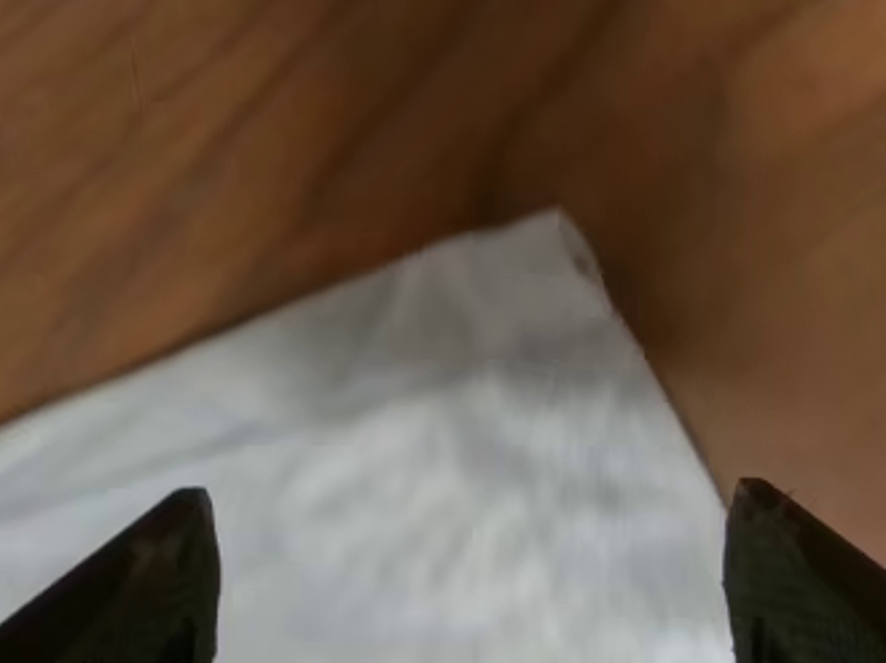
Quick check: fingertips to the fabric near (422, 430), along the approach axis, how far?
4.8 cm

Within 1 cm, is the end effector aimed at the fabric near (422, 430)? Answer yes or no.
no

